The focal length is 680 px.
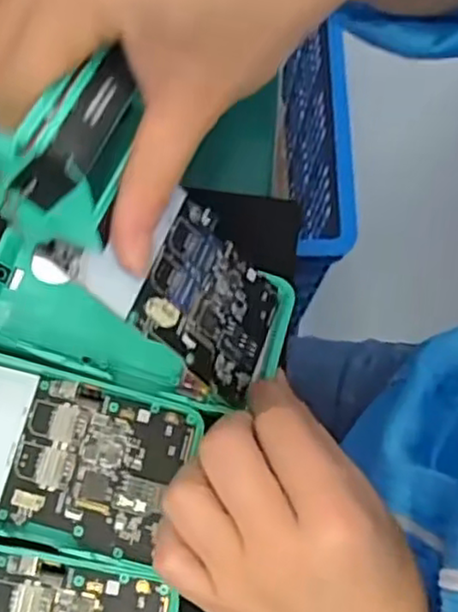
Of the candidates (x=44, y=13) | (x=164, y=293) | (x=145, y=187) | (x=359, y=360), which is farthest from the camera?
(x=359, y=360)

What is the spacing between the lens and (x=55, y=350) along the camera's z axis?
0.33 m

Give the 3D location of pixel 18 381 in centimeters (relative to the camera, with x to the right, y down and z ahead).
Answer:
(-10.2, 3.6, 32.4)

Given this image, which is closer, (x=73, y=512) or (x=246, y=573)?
(x=246, y=573)

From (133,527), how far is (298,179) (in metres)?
0.80

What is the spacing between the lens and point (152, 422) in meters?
0.32

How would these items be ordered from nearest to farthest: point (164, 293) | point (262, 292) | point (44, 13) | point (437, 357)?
point (44, 13) < point (164, 293) < point (262, 292) < point (437, 357)

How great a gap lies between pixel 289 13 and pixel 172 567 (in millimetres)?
200

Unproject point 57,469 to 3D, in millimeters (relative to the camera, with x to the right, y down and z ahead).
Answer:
(-79, 74, 312)

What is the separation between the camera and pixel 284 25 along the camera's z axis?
8.22 inches

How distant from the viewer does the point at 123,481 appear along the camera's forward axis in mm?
312

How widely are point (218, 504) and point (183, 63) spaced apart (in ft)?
0.52

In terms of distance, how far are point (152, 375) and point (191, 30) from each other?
177 mm

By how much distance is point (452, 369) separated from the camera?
42.3cm

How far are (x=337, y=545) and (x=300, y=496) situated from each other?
20 millimetres

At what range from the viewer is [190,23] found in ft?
0.64

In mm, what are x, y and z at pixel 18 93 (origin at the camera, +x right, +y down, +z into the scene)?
(-66, -66, 204)

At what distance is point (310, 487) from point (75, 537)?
0.11 m

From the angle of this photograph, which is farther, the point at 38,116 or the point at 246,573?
the point at 246,573

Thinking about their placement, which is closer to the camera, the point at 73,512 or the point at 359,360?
the point at 73,512

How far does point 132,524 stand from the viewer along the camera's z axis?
307 mm

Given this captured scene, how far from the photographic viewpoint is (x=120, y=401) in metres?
0.32

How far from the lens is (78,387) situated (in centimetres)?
32.4
